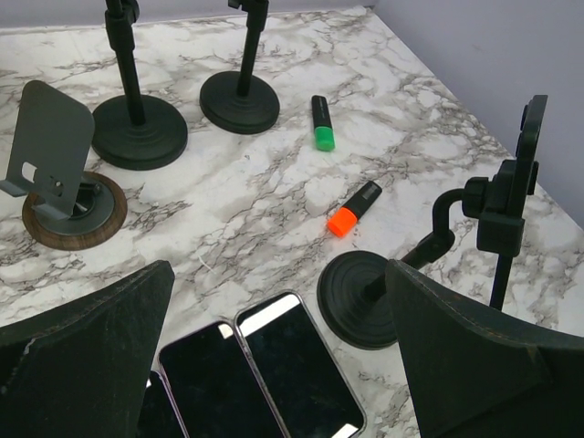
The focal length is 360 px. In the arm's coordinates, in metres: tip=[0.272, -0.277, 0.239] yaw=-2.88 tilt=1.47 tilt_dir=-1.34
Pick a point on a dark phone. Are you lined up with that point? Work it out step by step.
Dark phone: at (159, 422)
Where the gripper would land if lowered straight down: (221, 372)
Error right in the picture ≈ -0.046 m
Error up in the picture ≈ -0.040 m
Picture right, in the arm's axes = (cos(yaw), sin(yaw)) = (cos(-2.88), sin(-2.88)) = (-0.966, -0.259)
Picture up, in the arm's axes = (-sin(yaw), cos(yaw)) = (0.259, -0.966)
Move = error right × picture right + error up × picture up = -0.046 × (-0.966, -0.259) + (-0.040) × (0.259, -0.966) = (0.034, 0.051) m
Goal = tip + move = (0.272, -0.277) + (0.034, 0.051) = (0.306, -0.226) m
Length of the move = √(0.034² + 0.051²) = 0.061 m
Lined up (within 0.02 m)? 0.061 ≥ 0.02, so no
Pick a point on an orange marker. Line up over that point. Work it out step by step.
Orange marker: at (353, 209)
Where the gripper would land if lowered straight down: (221, 372)
Error right in the picture ≈ 0.141 m
Error up in the picture ≈ 0.196 m
Picture right, in the arm's axes = (cos(yaw), sin(yaw)) = (cos(-2.88), sin(-2.88)) = (-0.966, -0.259)
Picture up, in the arm's axes = (-sin(yaw), cos(yaw)) = (0.259, -0.966)
Move = error right × picture right + error up × picture up = 0.141 × (-0.966, -0.259) + 0.196 × (0.259, -0.966) = (-0.085, -0.226) m
Goal = tip + move = (0.272, -0.277) + (-0.085, -0.226) = (0.187, -0.503) m
Length of the move = √((-0.085)² + (-0.226)²) = 0.241 m
Lined up already (within 0.02 m)? 0.241 ≥ 0.02, so no
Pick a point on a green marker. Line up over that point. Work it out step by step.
Green marker: at (323, 125)
Where the gripper would land if lowered straight down: (221, 372)
Error right in the picture ≈ 0.106 m
Error up in the picture ≈ 0.336 m
Picture right, in the arm's axes = (cos(yaw), sin(yaw)) = (cos(-2.88), sin(-2.88)) = (-0.966, -0.259)
Picture up, in the arm's axes = (-sin(yaw), cos(yaw)) = (0.259, -0.966)
Move = error right × picture right + error up × picture up = 0.106 × (-0.966, -0.259) + 0.336 × (0.259, -0.966) = (-0.015, -0.352) m
Goal = tip + move = (0.272, -0.277) + (-0.015, -0.352) = (0.257, -0.629) m
Length of the move = √((-0.015)² + (-0.352)²) = 0.352 m
Lined up already (within 0.02 m)? 0.352 ≥ 0.02, so no
